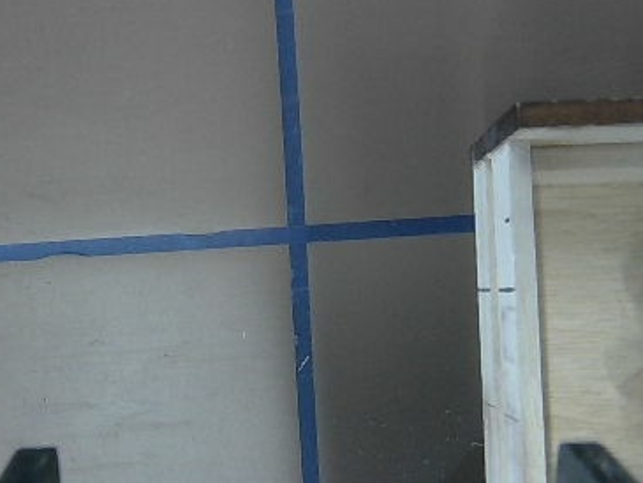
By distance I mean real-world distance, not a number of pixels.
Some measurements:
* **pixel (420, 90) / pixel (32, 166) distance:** 22 cm
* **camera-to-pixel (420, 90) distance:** 45 cm
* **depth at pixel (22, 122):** 44 cm
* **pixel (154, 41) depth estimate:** 44 cm
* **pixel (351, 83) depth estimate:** 45 cm
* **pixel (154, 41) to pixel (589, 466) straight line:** 37 cm
